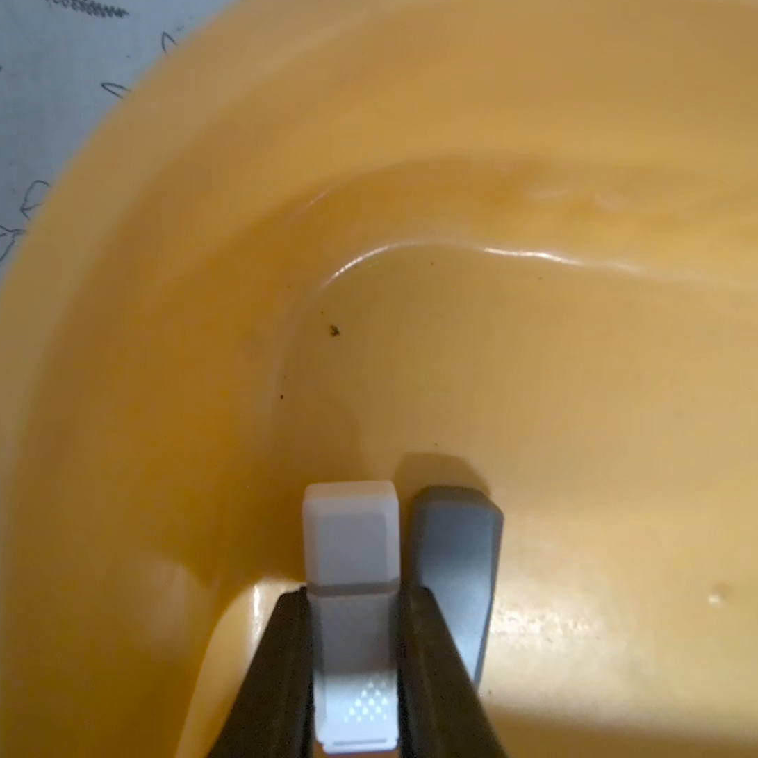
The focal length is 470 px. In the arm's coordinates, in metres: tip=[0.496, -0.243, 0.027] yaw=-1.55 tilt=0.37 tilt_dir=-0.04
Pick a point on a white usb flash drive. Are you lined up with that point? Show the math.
White usb flash drive: at (350, 545)
Where the gripper would land: (344, 606)
Error right in the picture ≈ 0.000 m
Error up in the picture ≈ 0.019 m
Picture right, in the arm's axes = (cos(yaw), sin(yaw)) = (cos(-1.55), sin(-1.55)) = (0.021, -1.000)
Picture up, in the arm's axes = (-sin(yaw), cos(yaw)) = (1.000, 0.021)
Move = error right * picture right + error up * picture up = 0.000 * (0.021, -1.000) + 0.019 * (1.000, 0.021) = (0.019, 0.000) m
Goal = tip + move = (0.496, -0.243) + (0.019, 0.000) = (0.515, -0.243) m
Length of the move = sqrt(0.019^2 + 0.000^2) = 0.019 m
Lined up (within 0.02 m)? 0.019 < 0.02, so yes
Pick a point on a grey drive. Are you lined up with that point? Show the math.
Grey drive: at (457, 552)
Where the gripper would land: (344, 606)
Error right in the picture ≈ 0.023 m
Error up in the picture ≈ 0.011 m
Picture right, in the arm's axes = (cos(yaw), sin(yaw)) = (cos(-1.55), sin(-1.55)) = (0.021, -1.000)
Picture up, in the arm's axes = (-sin(yaw), cos(yaw)) = (1.000, 0.021)
Move = error right * picture right + error up * picture up = 0.023 * (0.021, -1.000) + 0.011 * (1.000, 0.021) = (0.011, -0.023) m
Goal = tip + move = (0.496, -0.243) + (0.011, -0.023) = (0.507, -0.266) m
Length of the move = sqrt(0.011^2 + (-0.023)^2) = 0.025 m
Lined up (within 0.02 m)? 0.025 >= 0.02, so no
